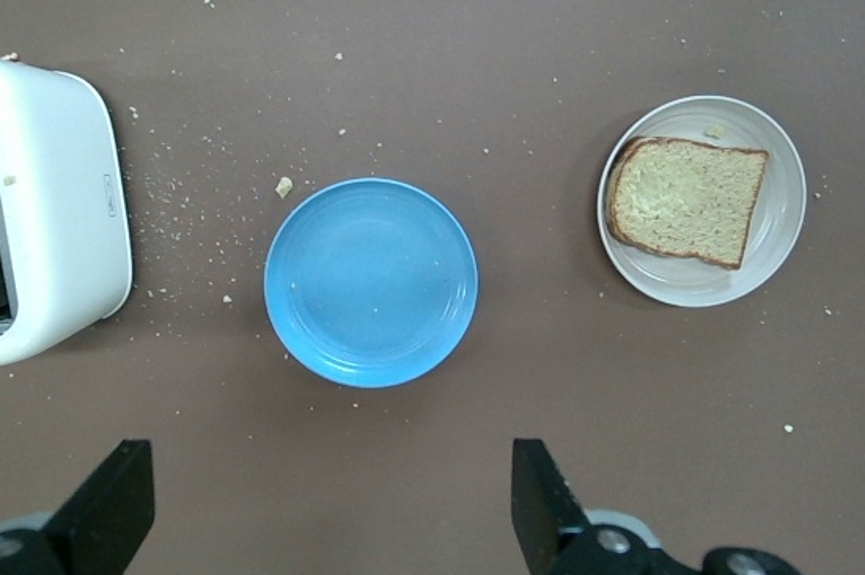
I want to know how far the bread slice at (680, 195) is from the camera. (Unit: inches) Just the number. 22
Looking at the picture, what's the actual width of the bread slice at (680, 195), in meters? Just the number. 0.14
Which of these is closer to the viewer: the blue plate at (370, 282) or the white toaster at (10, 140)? white toaster
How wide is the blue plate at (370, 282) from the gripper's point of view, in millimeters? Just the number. 199
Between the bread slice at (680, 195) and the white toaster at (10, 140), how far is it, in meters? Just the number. 0.55
